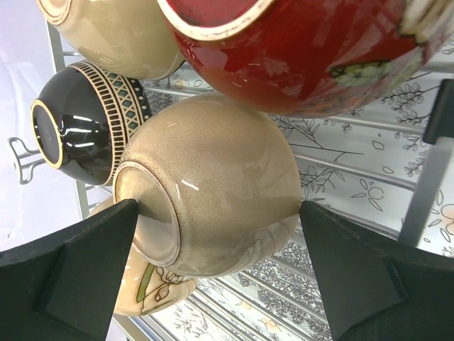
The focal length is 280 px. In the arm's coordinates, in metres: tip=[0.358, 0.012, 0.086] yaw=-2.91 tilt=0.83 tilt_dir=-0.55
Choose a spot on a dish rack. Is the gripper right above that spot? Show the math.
Dish rack: at (340, 152)
Where the gripper would land: (218, 206)
Gap right in the image ≈ 0.039 m
Gap up in the image ≈ 0.022 m
Image right, in the arm's axes = (cos(yaw), sin(yaw)) = (cos(-2.91), sin(-2.91)) = (-0.973, -0.230)
Image up, in the arm's axes = (-sin(yaw), cos(yaw)) = (0.230, -0.973)
Move = gap right × image right + gap up × image up = 0.039 × (-0.973, -0.230) + 0.022 × (0.230, -0.973) = (-0.033, -0.030) m
Target = tip + move = (0.358, 0.012) + (-0.033, -0.030) = (0.325, -0.018) m
Length of the move = √((-0.033)² + (-0.030)²) = 0.045 m
Lined up (within 0.02 m)? 0.045 ≥ 0.02, so no
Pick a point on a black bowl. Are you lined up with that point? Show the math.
Black bowl: at (86, 121)
Where the gripper would land: (218, 206)
Gap right in the image ≈ -0.111 m
Gap up in the image ≈ 0.036 m
Image right, in the arm's axes = (cos(yaw), sin(yaw)) = (cos(-2.91), sin(-2.91)) = (-0.973, -0.230)
Image up, in the arm's axes = (-sin(yaw), cos(yaw)) = (0.230, -0.973)
Move = gap right × image right + gap up × image up = -0.111 × (-0.973, -0.230) + 0.036 × (0.230, -0.973) = (0.116, -0.009) m
Target = tip + move = (0.358, 0.012) + (0.116, -0.009) = (0.474, 0.003) m
Length of the move = √(0.116² + (-0.009)²) = 0.116 m
Lined up (within 0.02 m)? 0.116 ≥ 0.02, so no
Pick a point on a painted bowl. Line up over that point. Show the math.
Painted bowl: at (152, 294)
Where the gripper would land: (218, 206)
Gap right in the image ≈ -0.054 m
Gap up in the image ≈ -0.083 m
Image right, in the arm's axes = (cos(yaw), sin(yaw)) = (cos(-2.91), sin(-2.91)) = (-0.973, -0.230)
Image up, in the arm's axes = (-sin(yaw), cos(yaw)) = (0.230, -0.973)
Move = gap right × image right + gap up × image up = -0.054 × (-0.973, -0.230) + (-0.083) × (0.230, -0.973) = (0.033, 0.093) m
Target = tip + move = (0.358, 0.012) + (0.033, 0.093) = (0.391, 0.105) m
Length of the move = √(0.033² + 0.093²) = 0.099 m
Lined up before the move (within 0.02 m)? 0.099 ≥ 0.02, so no
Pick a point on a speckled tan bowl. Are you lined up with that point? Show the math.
Speckled tan bowl: at (213, 185)
Where the gripper would land: (218, 206)
Gap right in the image ≈ 0.013 m
Gap up in the image ≈ 0.022 m
Image right, in the arm's axes = (cos(yaw), sin(yaw)) = (cos(-2.91), sin(-2.91)) = (-0.973, -0.230)
Image up, in the arm's axes = (-sin(yaw), cos(yaw)) = (0.230, -0.973)
Move = gap right × image right + gap up × image up = 0.013 × (-0.973, -0.230) + 0.022 × (0.230, -0.973) = (-0.008, -0.024) m
Target = tip + move = (0.358, 0.012) + (-0.008, -0.024) = (0.350, -0.012) m
Length of the move = √((-0.008)² + (-0.024)²) = 0.025 m
Lined up (within 0.02 m)? 0.025 ≥ 0.02, so no
